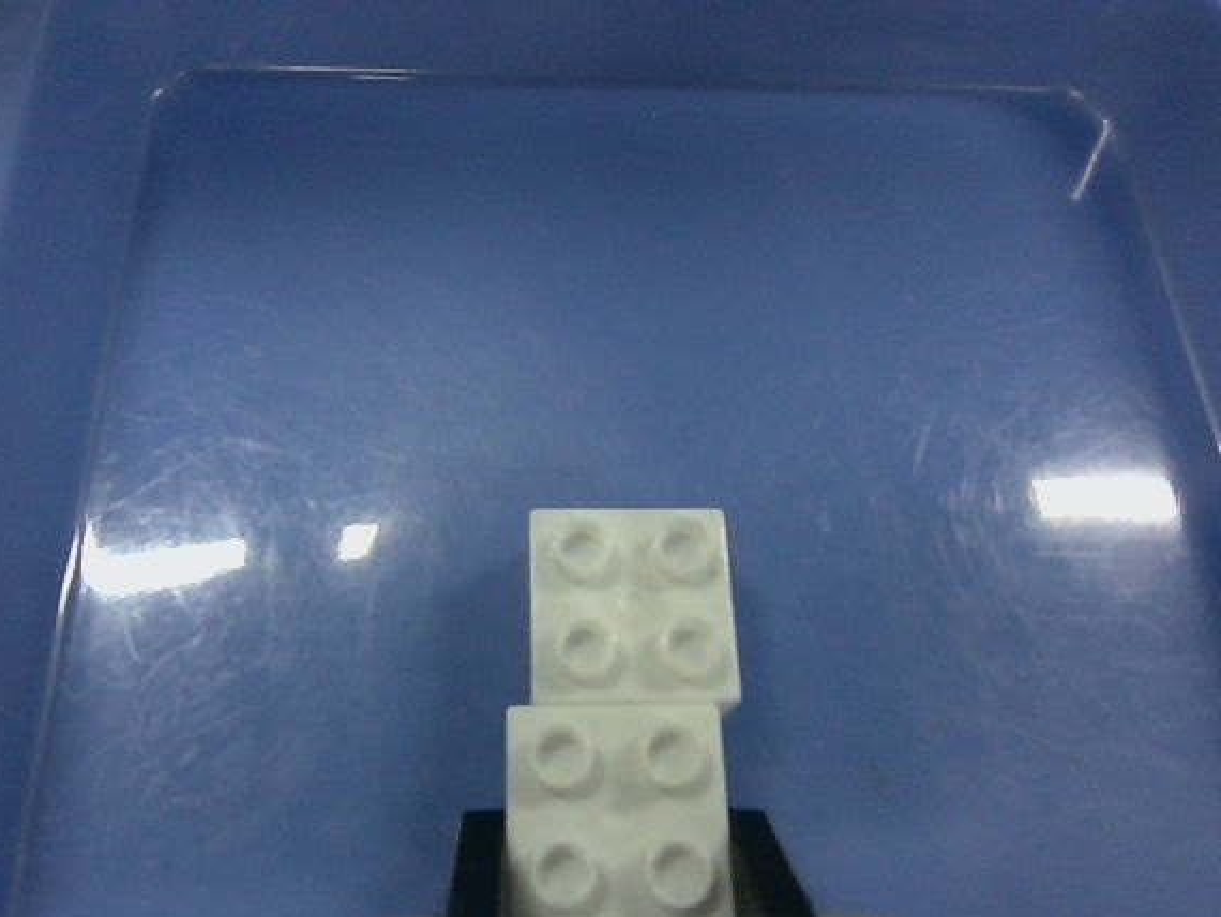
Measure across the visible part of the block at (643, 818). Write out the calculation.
Actual size: about 3.2 cm
Endpoints: (506, 821), (726, 817)
Size in the image = sqrt((726 - 506)^2 + (821 - 817)^2) = 220 px
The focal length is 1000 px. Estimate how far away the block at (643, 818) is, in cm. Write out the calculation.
Distance = focal length * actual size / size in the image = 1000 * 3.2 / 220 = 14.5 cm
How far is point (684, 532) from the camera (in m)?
0.160
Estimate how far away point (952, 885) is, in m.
0.160
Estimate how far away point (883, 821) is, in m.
0.164
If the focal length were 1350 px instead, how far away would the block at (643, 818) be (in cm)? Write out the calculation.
Distance = focal length * actual size / size in the image = 1350 * 3.2 / 220 = 19.6 cm
